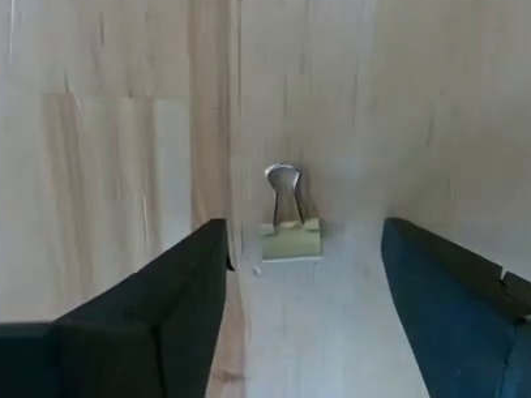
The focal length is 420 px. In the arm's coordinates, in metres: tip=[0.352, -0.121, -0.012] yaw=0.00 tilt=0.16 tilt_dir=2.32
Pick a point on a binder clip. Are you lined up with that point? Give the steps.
Binder clip: at (291, 236)
Spot straight below the gripper: (314, 233)
Offset right in the picture ≈ -0.006 m
Offset up in the picture ≈ -0.001 m
Picture right, in the arm's axes = (cos(yaw), sin(yaw)) = (cos(0.00), sin(0.00)) = (1.000, 0.000)
Picture up, in the arm's axes = (-sin(yaw), cos(yaw)) = (0.000, 1.000)
Move = offset right · picture right + offset up · picture up = -0.006 · (1.000, 0.000) + (-0.001) · (0.000, 1.000) = (-0.006, -0.001) m
Goal = tip + move = (0.352, -0.121) + (-0.006, -0.001) = (0.346, -0.122) m
Distance to move = √((-0.006)² + (-0.001)²) = 0.006 m
Lined up (within 0.02 m)? 0.006 < 0.02, so yes
